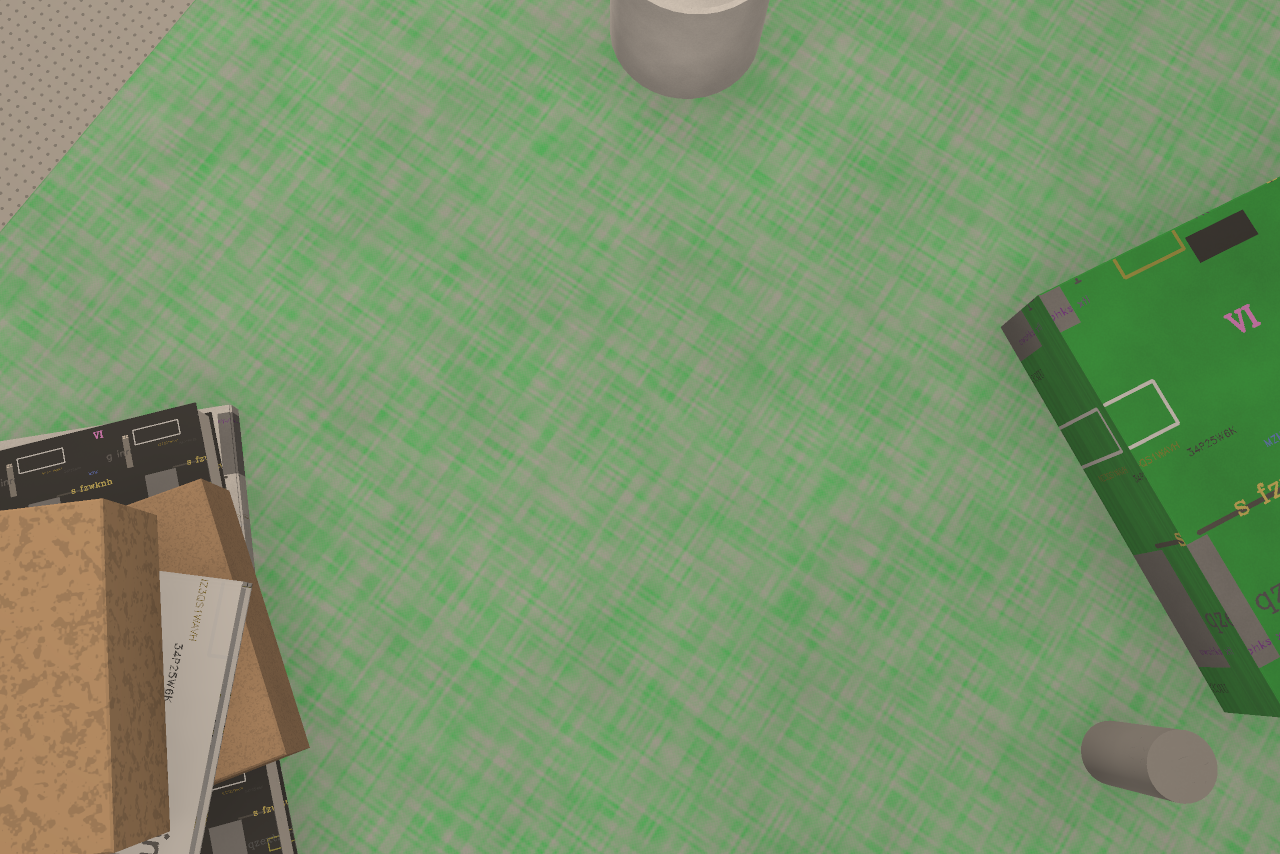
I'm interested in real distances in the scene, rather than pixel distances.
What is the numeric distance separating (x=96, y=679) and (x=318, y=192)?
28.1cm

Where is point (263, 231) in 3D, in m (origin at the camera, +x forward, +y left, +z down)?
(0.575, 0.194, -0.101)

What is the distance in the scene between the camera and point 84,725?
0.394 meters

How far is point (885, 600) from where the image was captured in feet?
1.783

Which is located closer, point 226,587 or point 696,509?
point 226,587

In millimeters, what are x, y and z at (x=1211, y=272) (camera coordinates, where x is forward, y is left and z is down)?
(525, -269, -73)

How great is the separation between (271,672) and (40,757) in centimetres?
10.1

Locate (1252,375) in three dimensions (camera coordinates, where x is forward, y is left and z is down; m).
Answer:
(0.515, -0.283, -0.024)

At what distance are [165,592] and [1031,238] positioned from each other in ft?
1.476

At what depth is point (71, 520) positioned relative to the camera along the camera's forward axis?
1.341ft

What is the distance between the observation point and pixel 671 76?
22.60 inches

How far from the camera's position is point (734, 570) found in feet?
1.788

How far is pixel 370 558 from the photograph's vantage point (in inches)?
21.35

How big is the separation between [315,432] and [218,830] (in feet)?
0.614

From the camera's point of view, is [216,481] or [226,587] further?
[216,481]

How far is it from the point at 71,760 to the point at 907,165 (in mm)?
470

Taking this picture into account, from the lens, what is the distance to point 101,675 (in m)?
0.398

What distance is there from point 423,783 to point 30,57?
4.860 ft

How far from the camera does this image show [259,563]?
0.541 meters

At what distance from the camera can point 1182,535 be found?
0.499 metres
